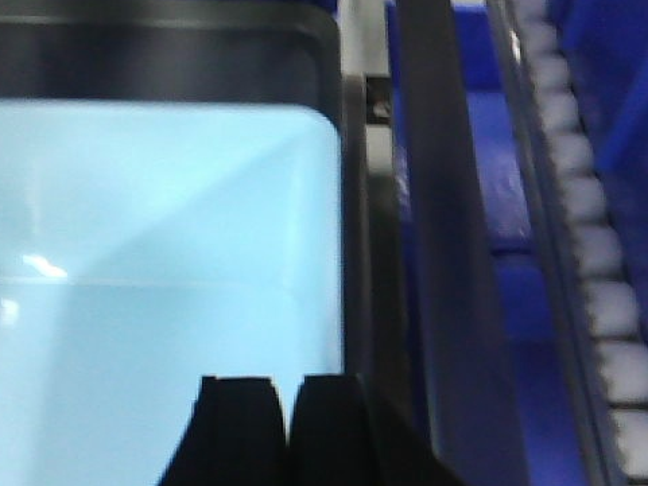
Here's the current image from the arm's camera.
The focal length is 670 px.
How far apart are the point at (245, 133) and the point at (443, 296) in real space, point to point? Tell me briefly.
Roughly 12.7 centimetres in a straight line.
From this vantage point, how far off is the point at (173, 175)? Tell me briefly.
About 26.0 centimetres.
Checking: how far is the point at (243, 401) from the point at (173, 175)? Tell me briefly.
Just about 17.3 centimetres.
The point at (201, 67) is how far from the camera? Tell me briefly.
Its depth is about 42.5 centimetres.
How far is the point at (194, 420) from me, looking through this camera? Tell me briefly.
9.8 centimetres from the camera.
